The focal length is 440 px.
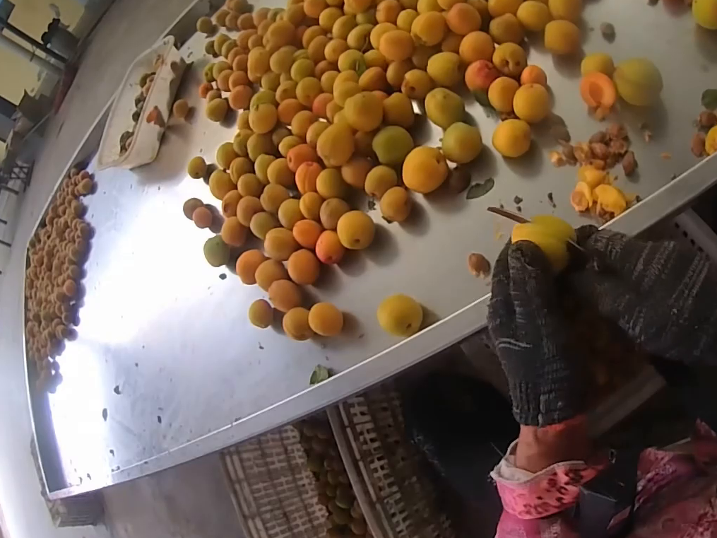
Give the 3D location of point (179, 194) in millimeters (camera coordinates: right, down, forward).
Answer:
(-364, -131, 809)

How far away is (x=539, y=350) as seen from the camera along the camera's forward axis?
0.791 feet

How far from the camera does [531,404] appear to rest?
0.821 feet

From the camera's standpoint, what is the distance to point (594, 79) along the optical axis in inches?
14.58

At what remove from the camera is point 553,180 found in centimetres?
43.0

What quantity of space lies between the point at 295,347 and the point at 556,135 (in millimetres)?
412

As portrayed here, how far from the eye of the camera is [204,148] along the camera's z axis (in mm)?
780

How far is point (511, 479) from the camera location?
0.885 feet

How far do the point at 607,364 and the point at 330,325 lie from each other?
15.48 inches

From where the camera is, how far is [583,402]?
545 mm

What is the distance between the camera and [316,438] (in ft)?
3.109

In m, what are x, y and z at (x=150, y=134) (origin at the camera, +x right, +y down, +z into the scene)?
(-0.479, -0.267, 0.854)

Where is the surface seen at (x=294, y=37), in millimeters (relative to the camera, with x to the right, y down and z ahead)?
(-128, -373, 650)

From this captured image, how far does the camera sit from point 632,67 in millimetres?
337
